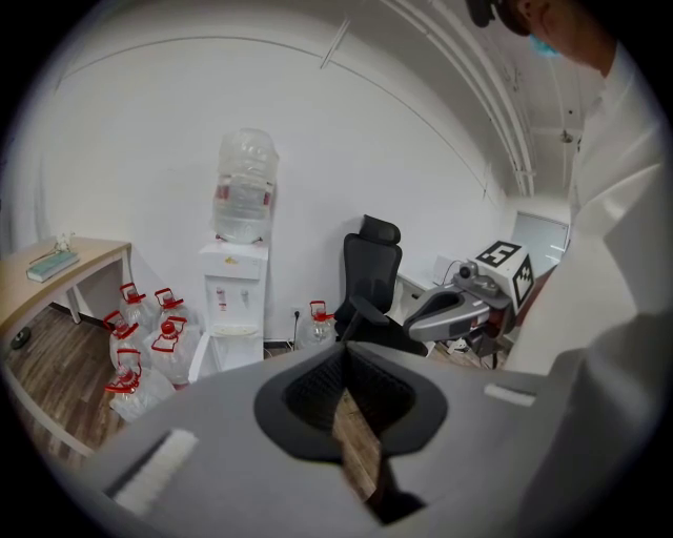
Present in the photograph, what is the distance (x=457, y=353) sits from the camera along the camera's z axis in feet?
4.938

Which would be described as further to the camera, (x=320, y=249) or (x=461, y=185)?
(x=461, y=185)

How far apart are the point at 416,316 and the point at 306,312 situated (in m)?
1.087

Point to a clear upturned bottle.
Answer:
(244, 184)

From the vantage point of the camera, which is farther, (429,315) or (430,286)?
(430,286)

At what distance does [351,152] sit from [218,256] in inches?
38.33

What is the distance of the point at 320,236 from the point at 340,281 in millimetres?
376

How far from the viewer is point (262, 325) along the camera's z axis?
2.472 ft

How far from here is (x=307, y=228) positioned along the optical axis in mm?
973

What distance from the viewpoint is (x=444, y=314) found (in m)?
0.167

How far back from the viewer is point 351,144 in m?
0.880

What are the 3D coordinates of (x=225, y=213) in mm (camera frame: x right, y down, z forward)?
(-476, -226, 568)

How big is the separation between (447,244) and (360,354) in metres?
1.938

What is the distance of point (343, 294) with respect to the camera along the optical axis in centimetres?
125.4

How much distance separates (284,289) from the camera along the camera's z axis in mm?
1049

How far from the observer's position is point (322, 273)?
1121 mm

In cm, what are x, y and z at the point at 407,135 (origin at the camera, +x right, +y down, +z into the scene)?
(54.6, -105.3, 98.6)

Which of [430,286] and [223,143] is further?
[430,286]
